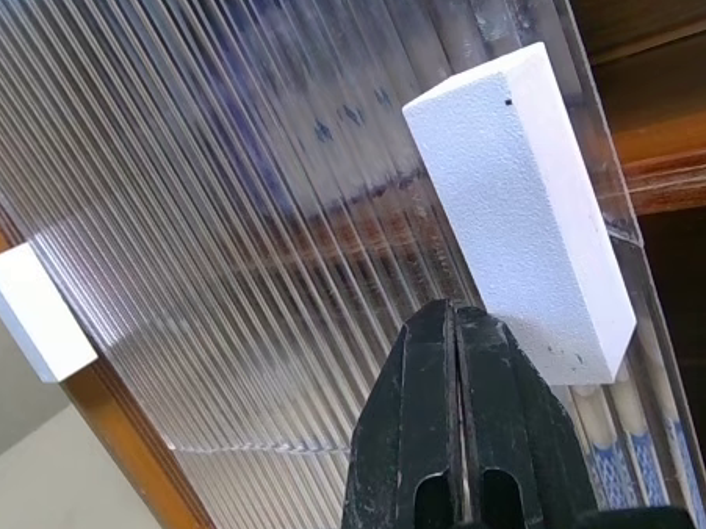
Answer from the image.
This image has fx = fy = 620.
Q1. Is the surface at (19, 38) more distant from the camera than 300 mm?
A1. no

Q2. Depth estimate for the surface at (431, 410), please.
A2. 78 mm

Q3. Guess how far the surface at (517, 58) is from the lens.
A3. 92 mm

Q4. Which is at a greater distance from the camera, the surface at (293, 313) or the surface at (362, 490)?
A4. the surface at (293, 313)

